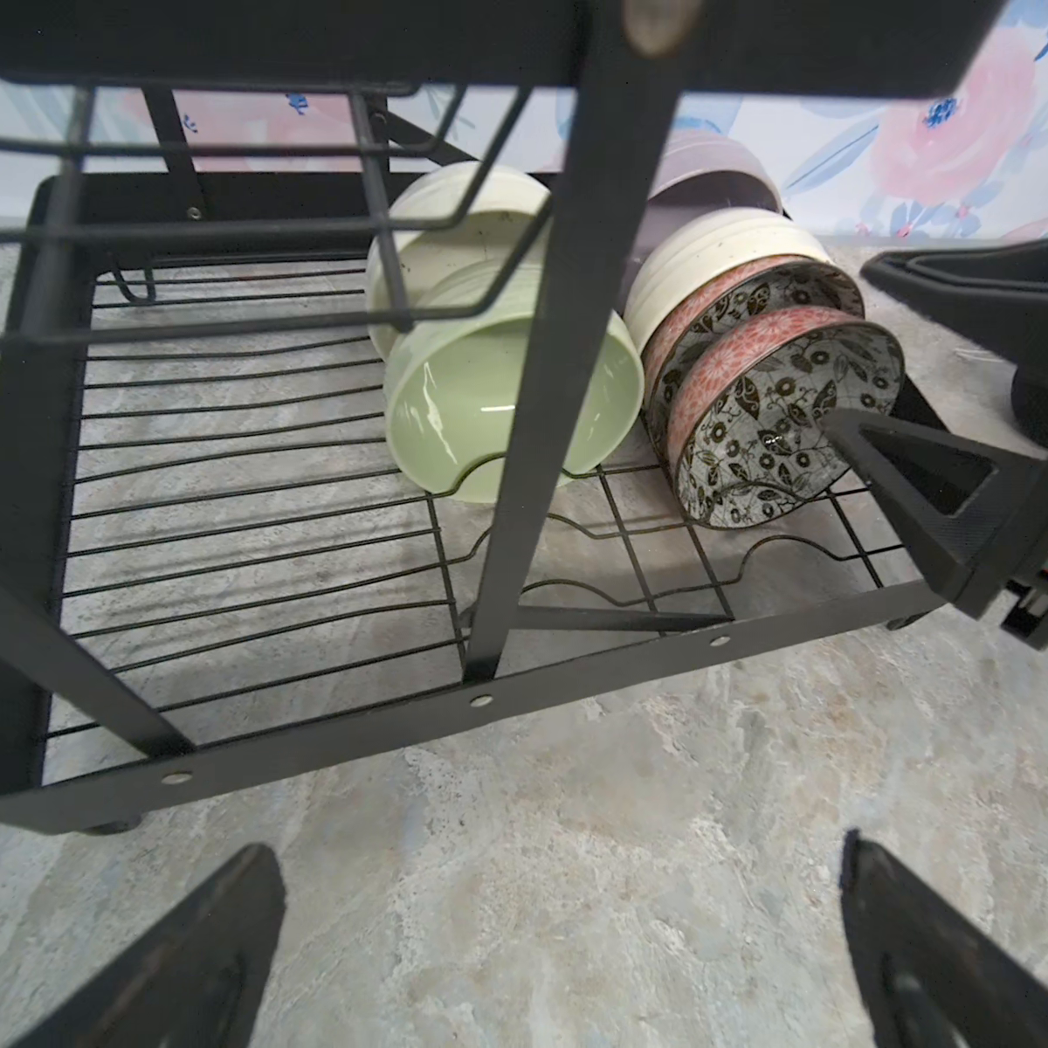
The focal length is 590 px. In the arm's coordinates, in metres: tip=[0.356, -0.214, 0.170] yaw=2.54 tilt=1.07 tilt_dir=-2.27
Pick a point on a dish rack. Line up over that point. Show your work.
Dish rack: pixel (320, 740)
Where the gripper would land: (498, 917)
Gap right in the image ≈ -0.064 m
Gap up in the image ≈ 0.044 m
Image right, in the arm's axes = (cos(yaw), sin(yaw)) = (cos(2.54), sin(2.54)) = (-0.824, 0.566)
Image up, in the arm's axes = (-sin(yaw), cos(yaw)) = (-0.566, -0.824)
Move = gap right × image right + gap up × image up = -0.064 × (-0.824, 0.566) + 0.044 × (-0.566, -0.824) = (0.028, -0.072) m
Goal = tip + move = (0.356, -0.214) + (0.028, -0.072) = (0.384, -0.286) m
Length of the move = √(0.028² + (-0.072)²) = 0.077 m
Lined up already (within 0.02 m)? 0.077 ≥ 0.02, so no
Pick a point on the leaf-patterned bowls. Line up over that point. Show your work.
Leaf-patterned bowls: pixel (764, 427)
Where the gripper would land: (498, 917)
Gap right in the image ≈ 0.122 m
Gap up in the image ≈ 0.202 m
Image right, in the arm's axes = (cos(yaw), sin(yaw)) = (cos(2.54), sin(2.54)) = (-0.824, 0.566)
Image up, in the arm's axes = (-sin(yaw), cos(yaw)) = (-0.566, -0.824)
Move = gap right × image right + gap up × image up = 0.122 × (-0.824, 0.566) + 0.202 × (-0.566, -0.824) = (-0.215, -0.097) m
Goal = tip + move = (0.356, -0.214) + (-0.215, -0.097) = (0.141, -0.311) m
Length of the move = √((-0.215)² + (-0.097)²) = 0.236 m
Lined up already (within 0.02 m)? 0.236 ≥ 0.02, so no
